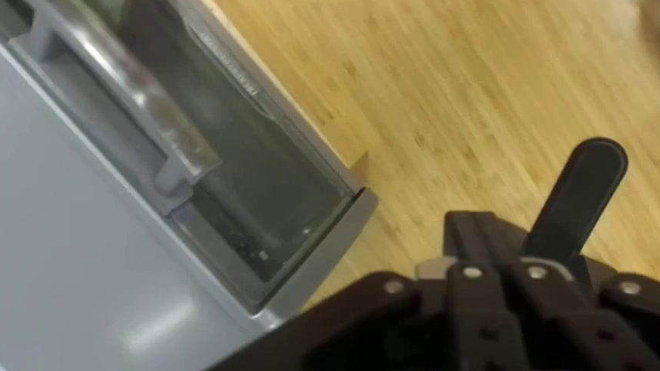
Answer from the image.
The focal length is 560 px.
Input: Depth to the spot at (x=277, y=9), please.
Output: approximately 0.532 m
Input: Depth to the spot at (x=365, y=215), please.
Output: approximately 0.501 m
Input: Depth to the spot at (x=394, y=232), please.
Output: approximately 0.561 m
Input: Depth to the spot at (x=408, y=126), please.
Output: approximately 0.526 m
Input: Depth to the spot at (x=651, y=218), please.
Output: approximately 0.474 m
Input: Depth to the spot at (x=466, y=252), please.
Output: approximately 0.139 m
